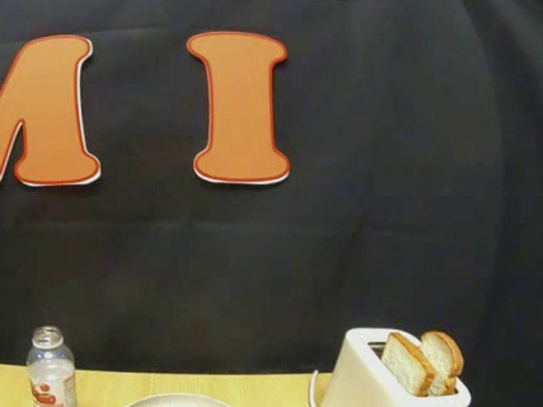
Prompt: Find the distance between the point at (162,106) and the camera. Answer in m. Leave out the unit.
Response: 0.654

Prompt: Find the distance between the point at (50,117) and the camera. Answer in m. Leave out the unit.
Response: 0.613

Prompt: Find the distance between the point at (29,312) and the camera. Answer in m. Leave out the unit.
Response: 0.647

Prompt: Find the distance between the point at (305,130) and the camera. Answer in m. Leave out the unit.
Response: 0.712

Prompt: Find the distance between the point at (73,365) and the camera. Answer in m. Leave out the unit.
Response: 0.436

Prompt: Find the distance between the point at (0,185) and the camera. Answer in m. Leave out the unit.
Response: 0.610

